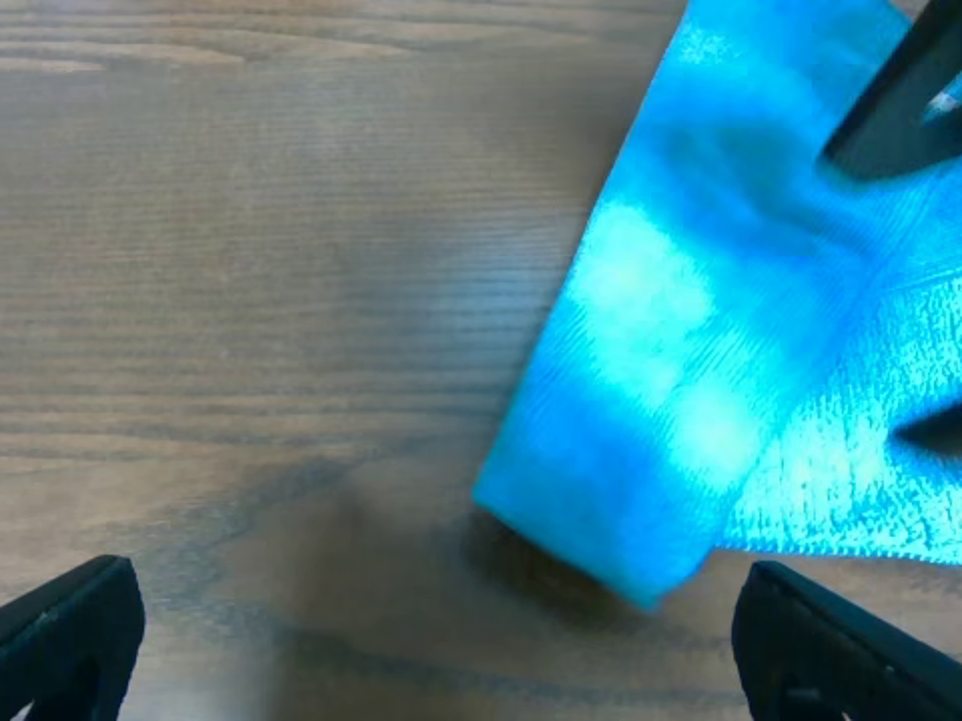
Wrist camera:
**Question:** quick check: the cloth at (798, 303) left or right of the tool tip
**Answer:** right

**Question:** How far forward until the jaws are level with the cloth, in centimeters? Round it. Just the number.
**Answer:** 14

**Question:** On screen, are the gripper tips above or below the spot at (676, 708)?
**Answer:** above

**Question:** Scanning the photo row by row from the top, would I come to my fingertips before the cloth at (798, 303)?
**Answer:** no

